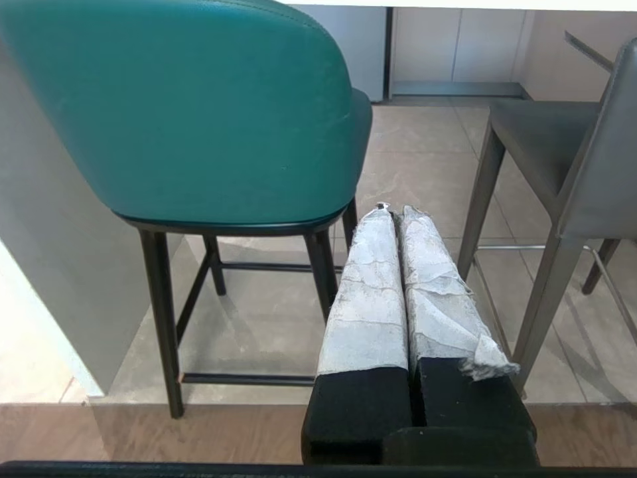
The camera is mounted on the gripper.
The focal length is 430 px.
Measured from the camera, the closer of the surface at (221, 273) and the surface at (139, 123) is the surface at (139, 123).
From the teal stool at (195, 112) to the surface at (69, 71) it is 128 mm.
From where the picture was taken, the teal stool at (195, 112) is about 484 mm away.
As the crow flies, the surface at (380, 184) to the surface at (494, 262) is 593 mm.
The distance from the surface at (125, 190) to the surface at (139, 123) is 123 mm.
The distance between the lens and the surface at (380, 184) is 1758 mm.
